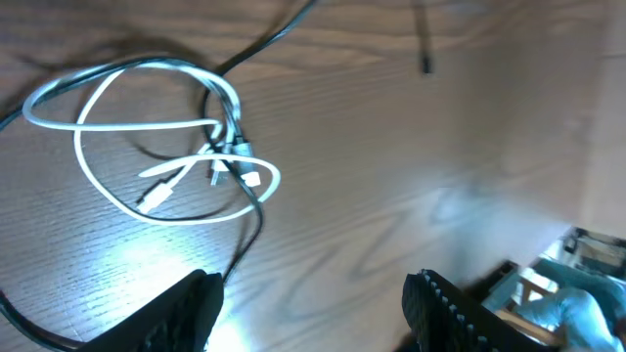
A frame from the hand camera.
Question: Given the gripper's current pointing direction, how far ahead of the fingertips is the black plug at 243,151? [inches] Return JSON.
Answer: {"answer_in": 6}

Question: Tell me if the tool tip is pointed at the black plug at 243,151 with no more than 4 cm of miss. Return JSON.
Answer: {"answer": false}

